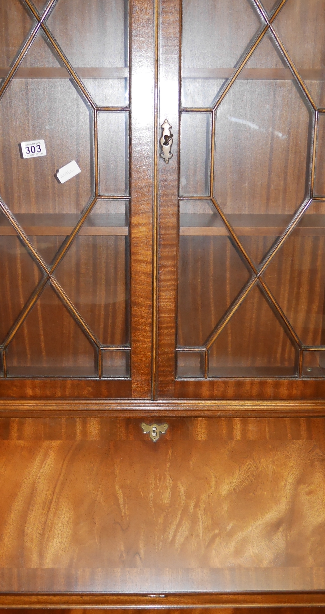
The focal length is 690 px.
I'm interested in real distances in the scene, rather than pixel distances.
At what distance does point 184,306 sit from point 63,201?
0.33 meters

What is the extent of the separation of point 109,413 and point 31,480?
0.70ft

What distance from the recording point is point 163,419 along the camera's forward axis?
4.77 feet

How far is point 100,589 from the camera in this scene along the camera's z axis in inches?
51.0

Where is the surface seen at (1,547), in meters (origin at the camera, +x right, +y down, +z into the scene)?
(-0.32, 0.48, 1.31)

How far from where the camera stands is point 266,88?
4.60 feet

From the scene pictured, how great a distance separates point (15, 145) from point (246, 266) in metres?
0.53

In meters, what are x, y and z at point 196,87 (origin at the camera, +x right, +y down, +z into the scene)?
(0.06, -0.42, 1.38)

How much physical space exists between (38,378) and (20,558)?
367mm

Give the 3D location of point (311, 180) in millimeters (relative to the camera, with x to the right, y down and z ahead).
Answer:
(297, -251, 1424)

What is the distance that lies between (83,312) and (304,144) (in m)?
0.56

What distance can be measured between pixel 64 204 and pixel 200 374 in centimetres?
46

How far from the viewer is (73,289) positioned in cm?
144

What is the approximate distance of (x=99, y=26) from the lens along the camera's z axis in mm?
1342

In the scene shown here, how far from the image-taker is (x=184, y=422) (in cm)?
146

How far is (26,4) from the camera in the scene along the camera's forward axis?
132 centimetres

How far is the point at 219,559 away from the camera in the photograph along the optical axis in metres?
1.33

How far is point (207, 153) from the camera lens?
1.41 metres
